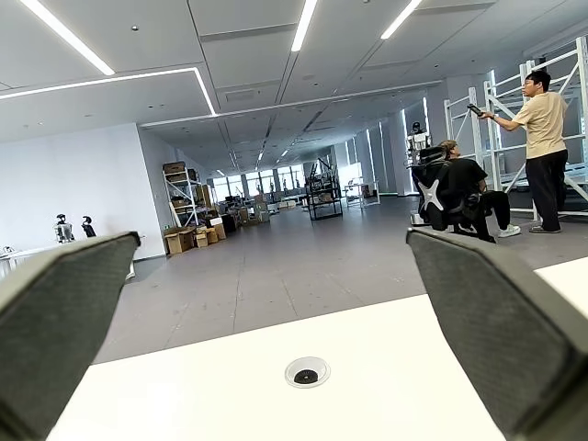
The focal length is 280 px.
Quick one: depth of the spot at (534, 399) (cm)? Estimated at 4.8 cm.
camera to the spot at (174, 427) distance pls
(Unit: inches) Close to 12.6 in.
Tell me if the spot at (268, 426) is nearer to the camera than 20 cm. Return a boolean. False
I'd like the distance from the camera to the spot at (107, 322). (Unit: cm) Roughly 7.8 cm from the viewpoint.
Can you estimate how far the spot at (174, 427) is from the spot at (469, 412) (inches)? About 12.5 in, straight-line.
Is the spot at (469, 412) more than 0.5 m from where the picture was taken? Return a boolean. False
